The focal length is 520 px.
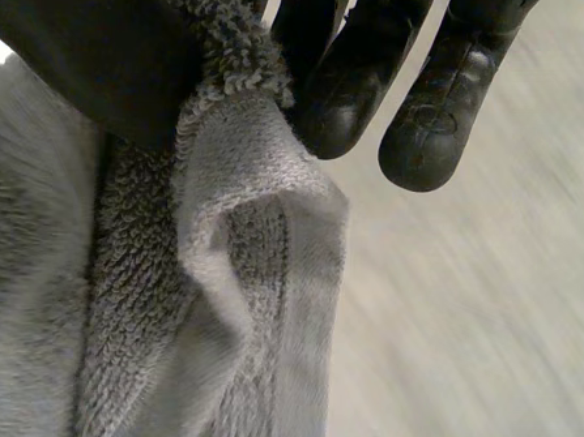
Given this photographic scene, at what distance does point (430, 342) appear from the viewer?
0.575 meters

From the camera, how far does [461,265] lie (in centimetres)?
56.8

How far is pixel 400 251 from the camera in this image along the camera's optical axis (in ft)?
1.920

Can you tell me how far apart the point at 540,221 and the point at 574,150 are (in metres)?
0.080

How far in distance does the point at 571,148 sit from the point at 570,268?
0.402 feet

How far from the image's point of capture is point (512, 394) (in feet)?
1.812

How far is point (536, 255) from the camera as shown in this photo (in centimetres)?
54.9

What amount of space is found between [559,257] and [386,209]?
0.591 ft

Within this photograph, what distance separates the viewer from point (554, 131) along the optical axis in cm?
54.6

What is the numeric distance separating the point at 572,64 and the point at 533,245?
19.3 cm

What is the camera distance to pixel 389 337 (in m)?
0.587

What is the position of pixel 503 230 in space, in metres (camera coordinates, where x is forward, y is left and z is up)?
(0.558, -0.222, -0.012)

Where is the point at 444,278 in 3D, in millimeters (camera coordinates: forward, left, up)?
(572, -164, -64)

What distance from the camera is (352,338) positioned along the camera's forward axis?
0.597 meters

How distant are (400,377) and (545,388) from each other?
14.2 centimetres

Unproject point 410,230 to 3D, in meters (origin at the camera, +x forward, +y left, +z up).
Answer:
(0.582, -0.131, -0.012)

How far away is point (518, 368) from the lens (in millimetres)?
552

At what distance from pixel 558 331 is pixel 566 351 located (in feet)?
0.065
